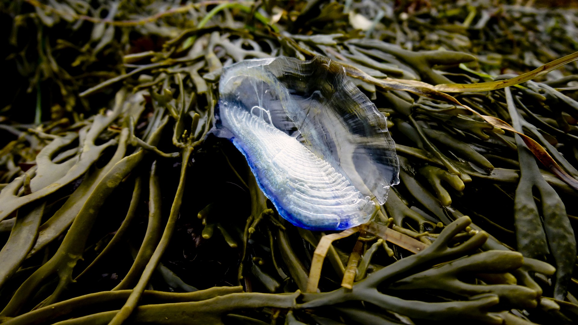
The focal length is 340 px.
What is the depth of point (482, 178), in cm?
8.7
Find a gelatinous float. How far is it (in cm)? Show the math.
Position in the image: (307, 140)
Opposite edges: (233, 65), (375, 209)
Size in pixels = √((375 − 233)² + (209 − 65)²) = 202 px
True size ≈ 5.3 cm
Depth = focal length × true size ÷ size in pixels = 340 × 5.3 ÷ 202 = 8.9 cm
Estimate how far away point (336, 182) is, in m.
0.085
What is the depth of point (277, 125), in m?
0.102
